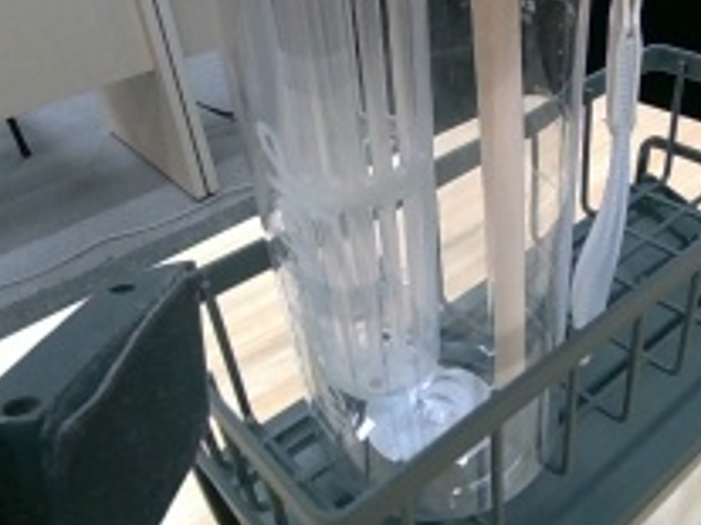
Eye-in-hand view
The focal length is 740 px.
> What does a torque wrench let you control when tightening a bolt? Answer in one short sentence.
It lets you control how much turning force is applied to the bolt.
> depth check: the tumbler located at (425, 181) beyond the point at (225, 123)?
no
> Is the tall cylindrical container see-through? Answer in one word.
Yes
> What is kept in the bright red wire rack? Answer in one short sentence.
The wire rack is dark grey-green rather than bright red, and it holds a tall clear container.
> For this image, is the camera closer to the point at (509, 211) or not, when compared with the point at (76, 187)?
yes
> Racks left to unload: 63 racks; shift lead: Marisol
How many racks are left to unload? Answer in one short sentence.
There are 63 racks left to unload.
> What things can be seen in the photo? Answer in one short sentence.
A dark wire rack, a tall clear container, a flat tan stick, a slim white handle, a dark gripper part and a pale furniture panel are in view.
